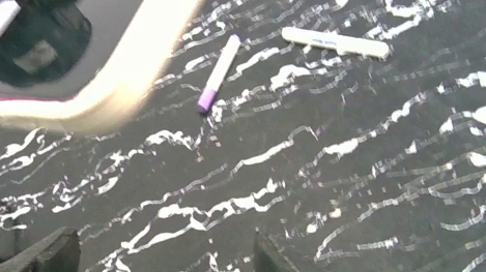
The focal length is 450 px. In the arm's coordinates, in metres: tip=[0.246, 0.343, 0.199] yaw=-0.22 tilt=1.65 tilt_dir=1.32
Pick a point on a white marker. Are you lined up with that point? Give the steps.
White marker: at (343, 44)
Spot straight below the gripper: (163, 237)
Gap right in the image ≈ 0.123 m
Gap up in the image ≈ 0.329 m
Image right, in the arm's axes = (cos(yaw), sin(yaw)) = (cos(-0.22), sin(-0.22)) = (0.976, -0.218)
Image up, in the arm's axes = (-sin(yaw), cos(yaw)) = (0.218, 0.976)
Move = gap right × image right + gap up × image up = 0.123 × (0.976, -0.218) + 0.329 × (0.218, 0.976) = (0.192, 0.294) m
New position = tip + move = (0.246, 0.343) + (0.192, 0.294) = (0.438, 0.637) m
Length of the move = √(0.192² + 0.294²) = 0.351 m
Lined up (within 0.02 m)? 0.351 ≥ 0.02, so no
